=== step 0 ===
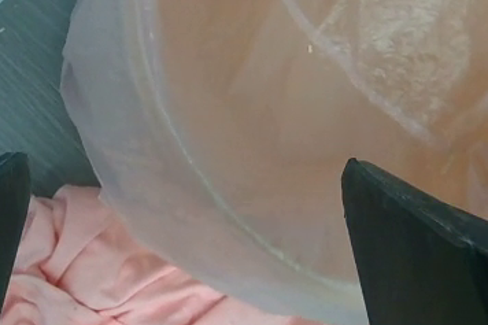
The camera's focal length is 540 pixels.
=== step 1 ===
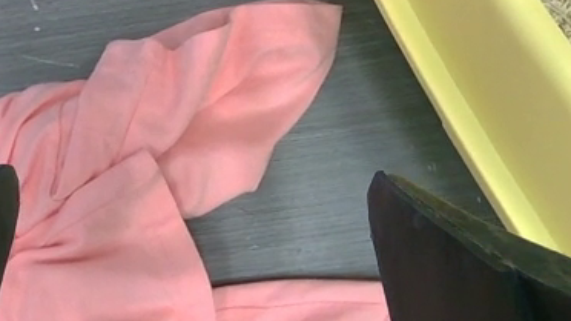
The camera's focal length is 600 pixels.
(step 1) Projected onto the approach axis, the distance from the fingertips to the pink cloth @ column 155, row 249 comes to 7.4cm.
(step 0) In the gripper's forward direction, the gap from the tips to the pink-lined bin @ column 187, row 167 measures 2.3cm.
